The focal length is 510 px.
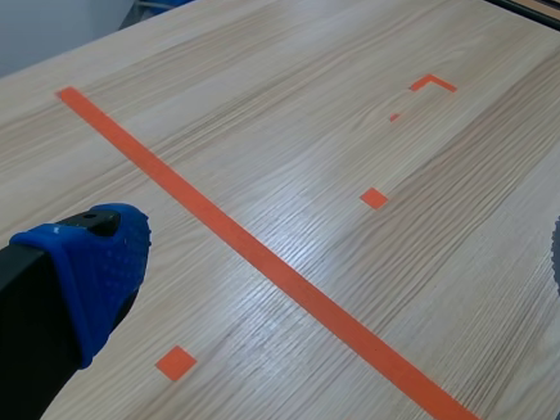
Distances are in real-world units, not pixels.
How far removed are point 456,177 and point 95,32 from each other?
4.882 ft

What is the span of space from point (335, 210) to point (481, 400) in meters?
0.19

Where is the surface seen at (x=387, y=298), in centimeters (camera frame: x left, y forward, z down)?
(-8.2, 37.9, 6.7)

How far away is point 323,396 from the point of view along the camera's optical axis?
1.086 feet

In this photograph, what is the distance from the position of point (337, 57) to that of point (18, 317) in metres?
0.56

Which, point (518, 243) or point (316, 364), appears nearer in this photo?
point (316, 364)

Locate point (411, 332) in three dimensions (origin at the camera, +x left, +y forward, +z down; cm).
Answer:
(-9.6, 36.1, 8.9)

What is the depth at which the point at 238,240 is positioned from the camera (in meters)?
0.41

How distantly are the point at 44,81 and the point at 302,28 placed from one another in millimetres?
308

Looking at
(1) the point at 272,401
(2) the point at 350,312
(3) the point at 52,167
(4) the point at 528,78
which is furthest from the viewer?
(4) the point at 528,78

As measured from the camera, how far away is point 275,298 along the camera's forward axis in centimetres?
37.9

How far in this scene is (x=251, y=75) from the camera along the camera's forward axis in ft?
1.87

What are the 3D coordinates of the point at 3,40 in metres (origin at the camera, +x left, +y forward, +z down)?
(0.638, 1.198, -0.393)

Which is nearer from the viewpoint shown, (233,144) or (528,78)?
(233,144)

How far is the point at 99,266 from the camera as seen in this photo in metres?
0.10

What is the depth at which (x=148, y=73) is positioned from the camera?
1.857 feet

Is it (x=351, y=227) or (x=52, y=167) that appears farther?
(x=52, y=167)

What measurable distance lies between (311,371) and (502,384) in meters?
0.13

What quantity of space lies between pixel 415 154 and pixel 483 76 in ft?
0.58

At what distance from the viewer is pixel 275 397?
0.33 m

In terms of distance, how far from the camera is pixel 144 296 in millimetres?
380

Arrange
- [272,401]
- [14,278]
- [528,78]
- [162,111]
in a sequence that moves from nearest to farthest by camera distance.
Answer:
[14,278]
[272,401]
[162,111]
[528,78]

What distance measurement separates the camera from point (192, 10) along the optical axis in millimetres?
661
